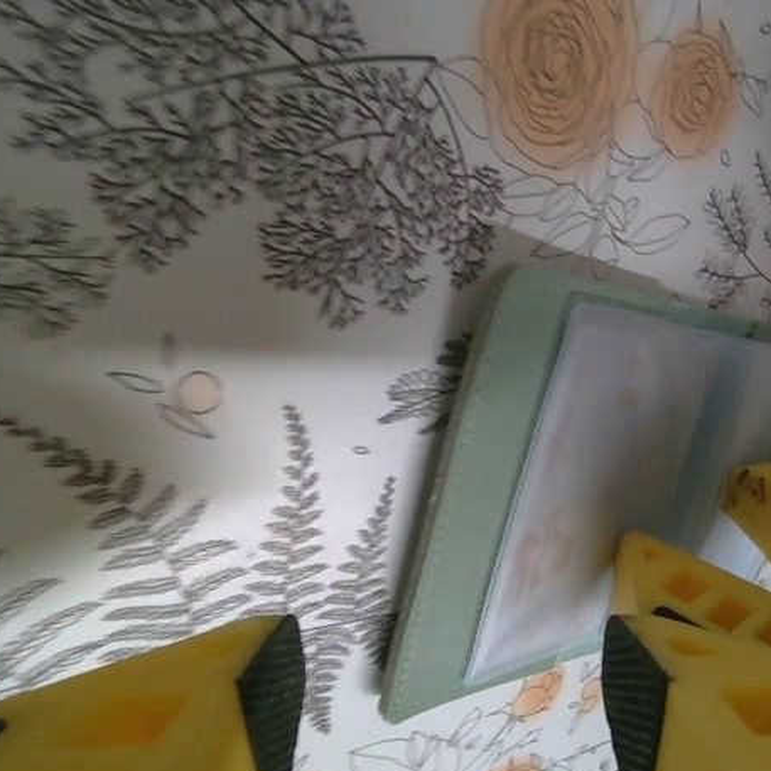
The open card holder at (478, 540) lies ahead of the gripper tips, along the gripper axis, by 4.9 cm.
